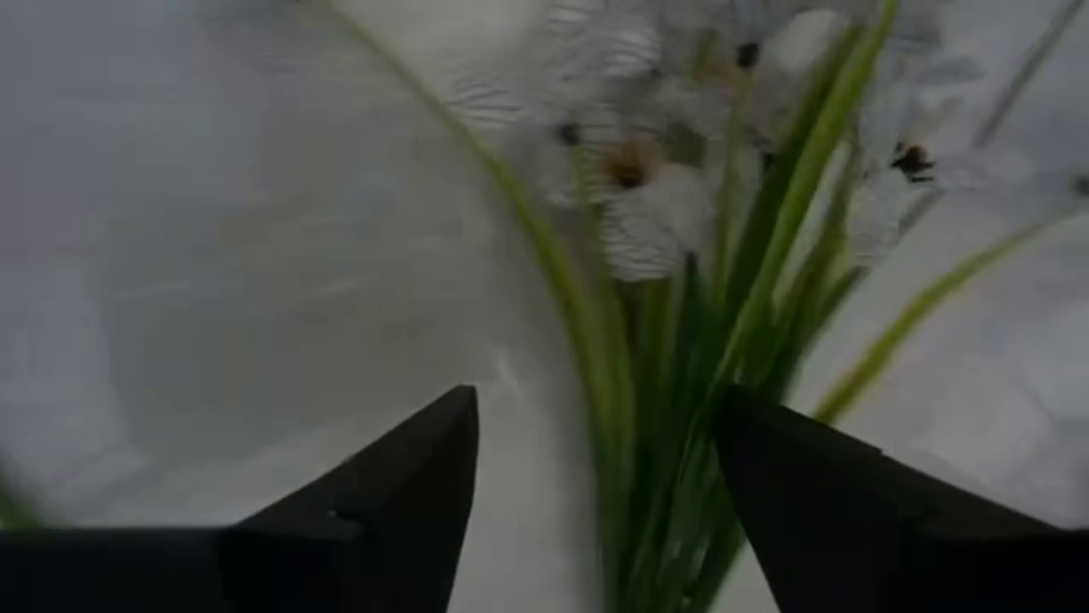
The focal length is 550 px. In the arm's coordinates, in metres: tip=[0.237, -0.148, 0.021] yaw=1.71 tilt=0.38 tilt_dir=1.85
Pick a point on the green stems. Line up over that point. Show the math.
Green stems: pixel (681, 392)
Going straight down, the gripper lands at: (549, 359)
Gap right in the picture ≈ 0.025 m
Gap up in the picture ≈ -0.003 m
Picture right, in the arm's axes = (cos(yaw), sin(yaw)) = (cos(1.71), sin(1.71)) = (-0.139, 0.990)
Picture up, in the arm's axes = (-sin(yaw), cos(yaw)) = (-0.990, -0.139)
Move = gap right × picture right + gap up × picture up = 0.025 × (-0.139, 0.990) + (-0.003) × (-0.990, -0.139) = (-0.001, 0.025) m
Goal = tip + move = (0.237, -0.148) + (-0.001, 0.025) = (0.236, -0.123) m
Distance to move = √((-0.001)² + 0.025²) = 0.025 m
Lined up already (within 0.02 m)? 0.025 ≥ 0.02, so no
